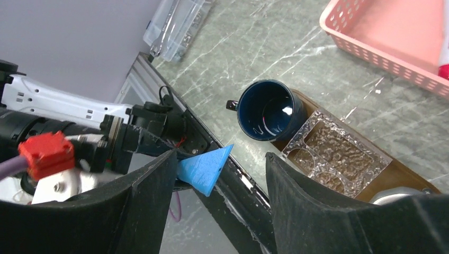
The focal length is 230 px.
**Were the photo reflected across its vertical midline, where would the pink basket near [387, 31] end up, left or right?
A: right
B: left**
B: left

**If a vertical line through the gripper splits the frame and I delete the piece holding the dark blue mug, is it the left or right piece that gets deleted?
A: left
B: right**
B: right

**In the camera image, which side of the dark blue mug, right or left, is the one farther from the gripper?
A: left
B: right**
B: right

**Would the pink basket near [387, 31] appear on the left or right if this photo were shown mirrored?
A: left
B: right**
A: left

